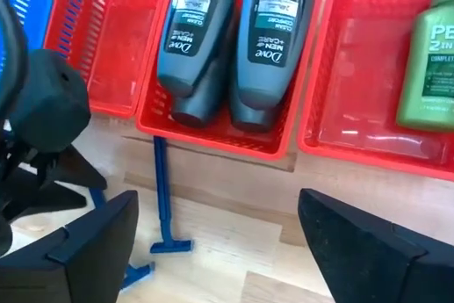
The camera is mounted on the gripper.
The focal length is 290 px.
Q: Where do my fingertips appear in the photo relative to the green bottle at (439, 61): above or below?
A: below
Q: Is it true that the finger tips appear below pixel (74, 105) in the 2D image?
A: yes
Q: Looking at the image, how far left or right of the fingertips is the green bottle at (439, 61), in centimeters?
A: right by 15.3
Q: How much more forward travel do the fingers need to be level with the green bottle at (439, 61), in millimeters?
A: 108
